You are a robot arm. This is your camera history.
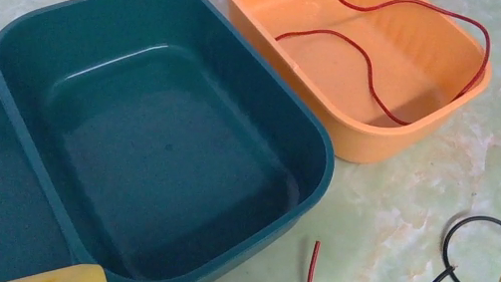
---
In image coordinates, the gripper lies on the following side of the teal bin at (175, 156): right.
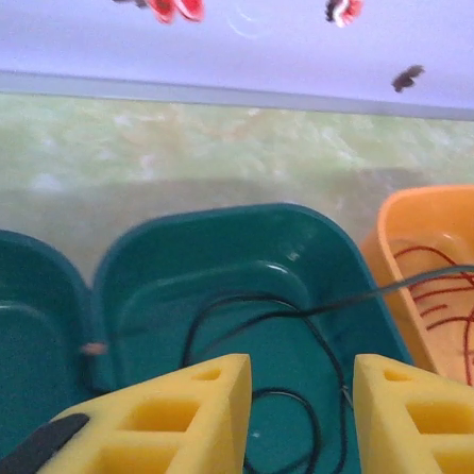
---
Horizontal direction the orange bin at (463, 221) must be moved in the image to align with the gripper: left.
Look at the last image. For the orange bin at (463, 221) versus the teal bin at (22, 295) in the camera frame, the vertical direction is up.
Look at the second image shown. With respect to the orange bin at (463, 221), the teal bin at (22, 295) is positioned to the left in the frame.
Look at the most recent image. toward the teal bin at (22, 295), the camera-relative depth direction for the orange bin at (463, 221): closer
